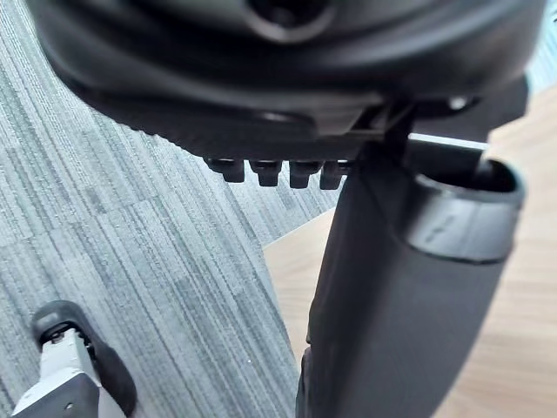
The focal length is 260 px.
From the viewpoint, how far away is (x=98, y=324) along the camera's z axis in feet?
1.301

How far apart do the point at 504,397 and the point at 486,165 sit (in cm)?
23.3

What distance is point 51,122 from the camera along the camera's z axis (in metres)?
0.436

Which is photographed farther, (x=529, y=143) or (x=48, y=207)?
(x=48, y=207)

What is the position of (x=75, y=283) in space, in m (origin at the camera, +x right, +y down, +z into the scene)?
(-0.329, 0.093, 0.397)

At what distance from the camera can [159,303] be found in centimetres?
43.9

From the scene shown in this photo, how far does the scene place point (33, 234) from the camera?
389mm

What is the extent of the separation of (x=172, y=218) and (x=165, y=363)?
245mm

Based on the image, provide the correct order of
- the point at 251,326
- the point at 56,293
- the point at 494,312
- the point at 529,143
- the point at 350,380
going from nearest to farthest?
the point at 350,380, the point at 529,143, the point at 494,312, the point at 56,293, the point at 251,326

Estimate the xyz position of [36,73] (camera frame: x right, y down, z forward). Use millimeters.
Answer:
(-445, -262, 445)

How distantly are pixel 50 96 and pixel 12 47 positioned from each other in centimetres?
11.8

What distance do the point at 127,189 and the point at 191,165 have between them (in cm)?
12.4

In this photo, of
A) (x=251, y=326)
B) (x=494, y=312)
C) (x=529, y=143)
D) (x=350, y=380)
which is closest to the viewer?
(x=350, y=380)

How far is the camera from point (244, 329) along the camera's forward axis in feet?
1.613

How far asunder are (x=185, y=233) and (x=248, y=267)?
0.137m

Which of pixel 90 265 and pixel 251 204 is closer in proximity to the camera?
pixel 90 265

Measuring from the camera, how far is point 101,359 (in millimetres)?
387

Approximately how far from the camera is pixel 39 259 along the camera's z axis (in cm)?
38.5

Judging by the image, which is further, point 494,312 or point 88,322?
point 88,322

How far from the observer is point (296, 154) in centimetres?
7.0

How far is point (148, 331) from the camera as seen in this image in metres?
0.422

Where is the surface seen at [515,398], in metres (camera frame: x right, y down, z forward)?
(0.161, 0.125, 0.180)

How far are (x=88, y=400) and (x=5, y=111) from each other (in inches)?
18.91
